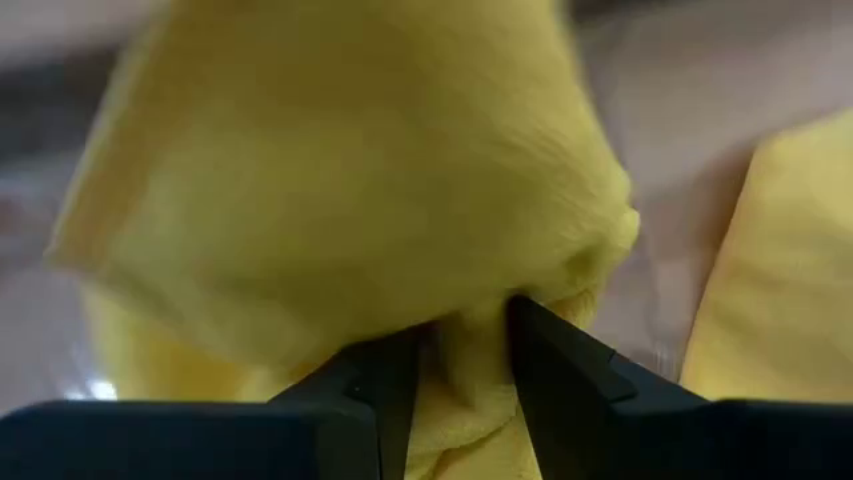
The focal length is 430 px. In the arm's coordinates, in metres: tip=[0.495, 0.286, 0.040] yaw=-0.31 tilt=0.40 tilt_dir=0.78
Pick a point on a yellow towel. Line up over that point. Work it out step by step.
Yellow towel: at (465, 332)
Spot straight below the gripper: (469, 319)
Offset right in the image ≈ -0.005 m
Offset up in the image ≈ -0.001 m
Image right, in the arm's axes = (cos(yaw), sin(yaw)) = (cos(-0.31), sin(-0.31)) = (0.952, -0.305)
Image up, in the arm's axes = (-sin(yaw), cos(yaw)) = (0.305, 0.952)
Move = offset right × image right + offset up × image up = -0.005 × (0.952, -0.305) + (-0.001) × (0.305, 0.952) = (-0.005, 0.001) m
Goal = tip + move = (0.495, 0.286) + (-0.005, 0.001) = (0.490, 0.287) m
Distance to move = √((-0.005)² + 0.001²) = 0.005 m
Lined up before moving (within 0.02 m)? 0.005 < 0.02, so yes
